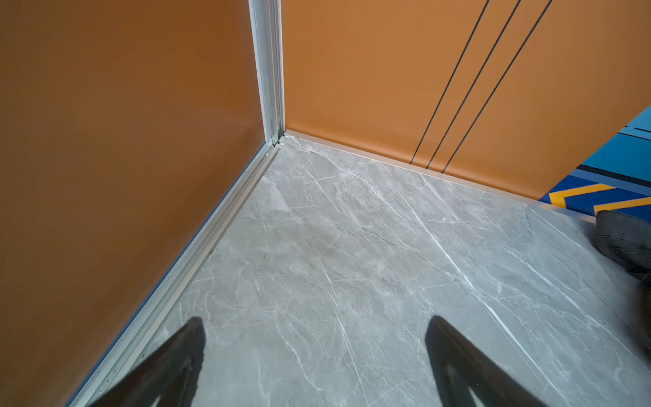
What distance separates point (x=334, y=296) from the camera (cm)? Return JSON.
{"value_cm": 32.1}
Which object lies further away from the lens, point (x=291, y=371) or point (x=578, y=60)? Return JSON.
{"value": "point (x=578, y=60)"}
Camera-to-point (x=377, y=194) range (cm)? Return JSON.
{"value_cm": 44.5}
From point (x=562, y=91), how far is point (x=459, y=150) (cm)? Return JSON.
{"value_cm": 16.1}
